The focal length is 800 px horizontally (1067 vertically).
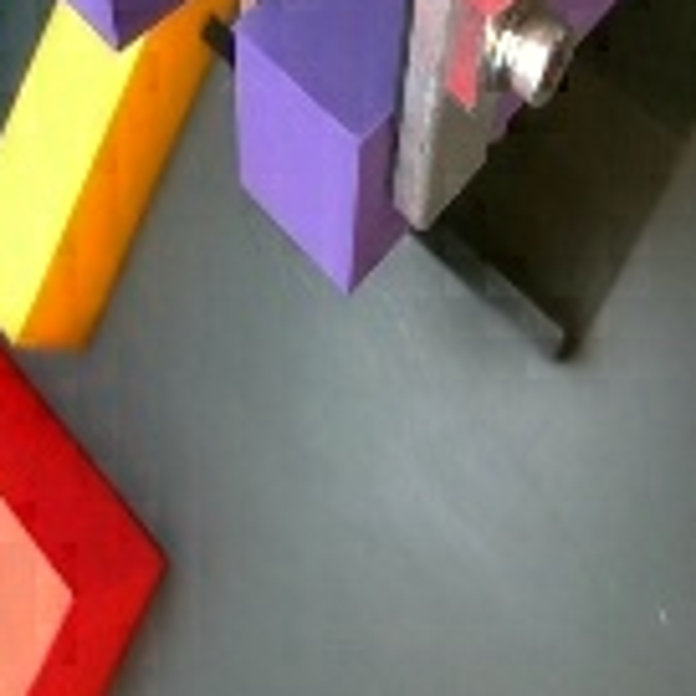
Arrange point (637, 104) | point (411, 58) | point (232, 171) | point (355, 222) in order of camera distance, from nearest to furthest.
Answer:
point (411, 58) < point (355, 222) < point (637, 104) < point (232, 171)

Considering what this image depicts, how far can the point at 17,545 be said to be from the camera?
238mm

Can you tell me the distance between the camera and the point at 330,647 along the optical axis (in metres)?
0.262

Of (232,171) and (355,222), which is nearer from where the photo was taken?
(355,222)

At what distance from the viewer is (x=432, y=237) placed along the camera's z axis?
8.35 inches

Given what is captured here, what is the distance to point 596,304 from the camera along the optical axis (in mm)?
235

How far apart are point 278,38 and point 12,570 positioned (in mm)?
159

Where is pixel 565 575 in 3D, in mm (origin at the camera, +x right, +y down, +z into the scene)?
(63, 49, 239)

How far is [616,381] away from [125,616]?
167mm

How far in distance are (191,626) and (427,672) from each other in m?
0.082

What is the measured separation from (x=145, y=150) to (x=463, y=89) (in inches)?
7.03

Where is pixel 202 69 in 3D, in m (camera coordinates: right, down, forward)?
(-0.052, -0.075, 0.280)

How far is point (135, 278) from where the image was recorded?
0.949ft

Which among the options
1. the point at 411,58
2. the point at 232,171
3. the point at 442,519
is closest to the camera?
the point at 411,58

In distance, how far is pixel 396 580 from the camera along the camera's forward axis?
10.06 inches

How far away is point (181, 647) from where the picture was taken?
0.280 m

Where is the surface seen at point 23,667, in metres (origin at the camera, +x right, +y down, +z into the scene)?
(-0.096, 0.070, 0.236)

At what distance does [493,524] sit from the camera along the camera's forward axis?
246mm

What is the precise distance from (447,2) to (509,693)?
17.6 centimetres

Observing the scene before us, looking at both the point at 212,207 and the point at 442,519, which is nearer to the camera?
the point at 442,519

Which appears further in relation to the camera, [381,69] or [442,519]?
[442,519]

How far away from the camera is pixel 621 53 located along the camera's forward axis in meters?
0.225

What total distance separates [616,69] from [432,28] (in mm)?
131
